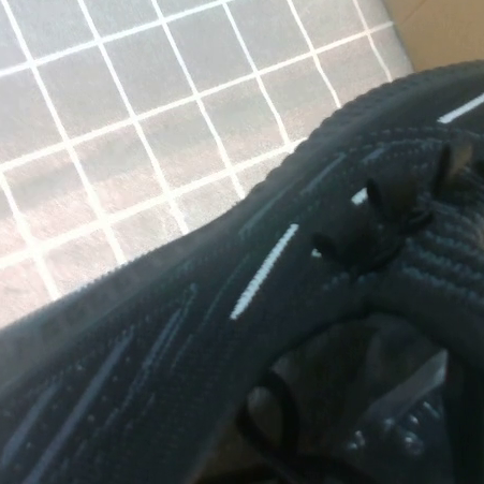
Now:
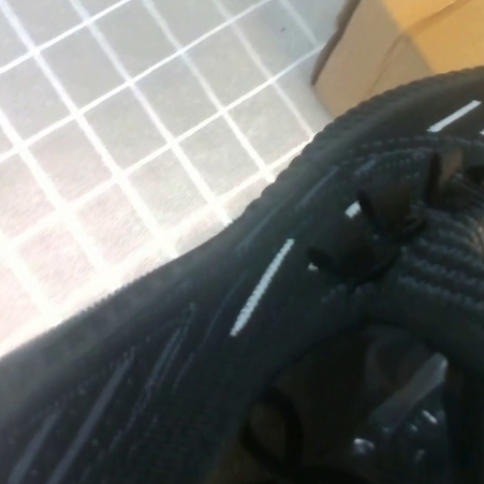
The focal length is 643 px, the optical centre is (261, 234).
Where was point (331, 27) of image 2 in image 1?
out of view
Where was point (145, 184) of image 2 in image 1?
[188, 36]
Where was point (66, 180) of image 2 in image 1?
[107, 12]
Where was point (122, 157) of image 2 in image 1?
[170, 3]
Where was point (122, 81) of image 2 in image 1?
out of view
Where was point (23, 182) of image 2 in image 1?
[61, 3]
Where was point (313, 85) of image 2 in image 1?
out of view
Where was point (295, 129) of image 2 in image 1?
[352, 19]
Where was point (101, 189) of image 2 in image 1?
[142, 31]
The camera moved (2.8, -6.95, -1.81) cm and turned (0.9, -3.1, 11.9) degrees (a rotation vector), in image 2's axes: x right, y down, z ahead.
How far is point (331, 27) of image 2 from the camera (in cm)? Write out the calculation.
Same point in image 1: out of view, so can't triangulate
Estimated depth ~ 43.8 cm
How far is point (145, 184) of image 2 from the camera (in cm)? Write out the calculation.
Same point in image 1: (188, 36)
Lens distortion: small
Without the rotation = (188, 36) rotated by (-0.9, 3.1, -11.9) degrees = (185, 64)
Shift in y = 64 - 184 = -120 px
Pixels from centre = 64 - 234 = -170 px
Depth = (focal length * move down - pixels from centre * move ahead) / shift = (643 * (-6.95) - (-170) * (-1.81)) / (-120) = (-4468.85 - 307.7) / (-120) = -4776.55 / (-120) = 39.8 cm
